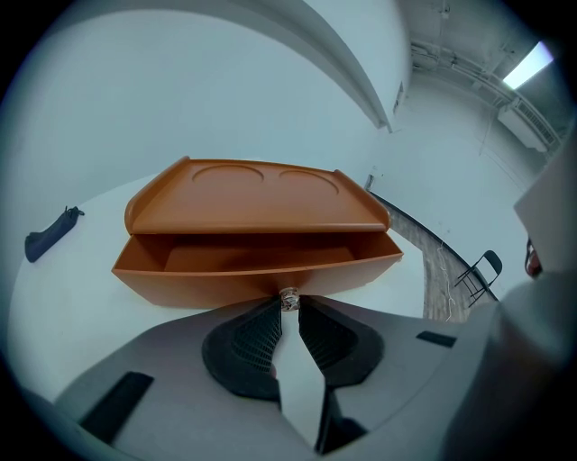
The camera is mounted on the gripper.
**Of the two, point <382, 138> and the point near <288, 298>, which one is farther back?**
In this photo, of point <382, 138> and the point near <288, 298>, the more distant one is point <382, 138>.

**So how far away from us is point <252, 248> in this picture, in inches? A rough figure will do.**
The camera depth at point <252, 248> is 6 inches.

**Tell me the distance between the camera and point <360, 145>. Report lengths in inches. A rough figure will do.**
The distance from the camera to point <360, 145> is 60 inches.

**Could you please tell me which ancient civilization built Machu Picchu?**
The Inca

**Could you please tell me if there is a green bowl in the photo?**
No, there is no green bowl in the photo.

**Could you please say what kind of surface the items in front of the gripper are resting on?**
A white tabletop

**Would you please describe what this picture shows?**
A wide-angle view from a gripper shows its dark fingers in front of an orange-brown box-like container on a white surface, with a dark blue item to the left and a folding chair in the background.

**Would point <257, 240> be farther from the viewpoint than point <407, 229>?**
no

